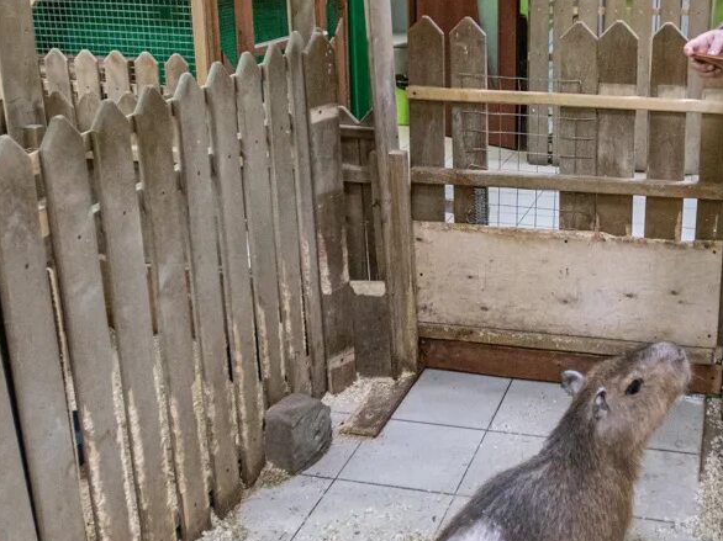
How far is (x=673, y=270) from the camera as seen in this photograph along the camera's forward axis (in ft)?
10.2

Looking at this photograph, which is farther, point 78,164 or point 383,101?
point 383,101

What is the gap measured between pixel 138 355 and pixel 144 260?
22cm

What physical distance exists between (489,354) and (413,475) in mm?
683

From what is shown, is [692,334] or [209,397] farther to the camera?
[692,334]

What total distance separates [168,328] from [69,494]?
475 mm

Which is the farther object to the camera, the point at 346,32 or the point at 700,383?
the point at 346,32

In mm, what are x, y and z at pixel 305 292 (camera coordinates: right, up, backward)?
(-174, -69, -3206)

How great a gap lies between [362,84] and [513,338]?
11.2 ft

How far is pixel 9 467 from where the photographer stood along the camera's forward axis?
195 cm

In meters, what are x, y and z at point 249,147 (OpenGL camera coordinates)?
(-0.30, 0.33, -2.77)

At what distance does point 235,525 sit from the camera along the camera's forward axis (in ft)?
8.94

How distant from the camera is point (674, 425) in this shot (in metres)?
3.14

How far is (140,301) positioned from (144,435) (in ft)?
1.02

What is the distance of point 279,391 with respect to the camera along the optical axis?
308 cm

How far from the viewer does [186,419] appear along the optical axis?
2540 millimetres

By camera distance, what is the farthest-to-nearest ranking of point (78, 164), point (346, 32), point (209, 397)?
point (346, 32) → point (209, 397) → point (78, 164)

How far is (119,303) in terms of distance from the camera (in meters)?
2.27

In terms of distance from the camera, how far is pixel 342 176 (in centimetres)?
339

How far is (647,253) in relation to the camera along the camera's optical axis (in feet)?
10.3

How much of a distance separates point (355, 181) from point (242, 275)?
2.60 feet

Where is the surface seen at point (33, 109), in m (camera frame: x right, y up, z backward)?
(-0.70, 0.35, -2.23)

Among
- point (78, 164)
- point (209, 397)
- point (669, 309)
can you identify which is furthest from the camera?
point (669, 309)
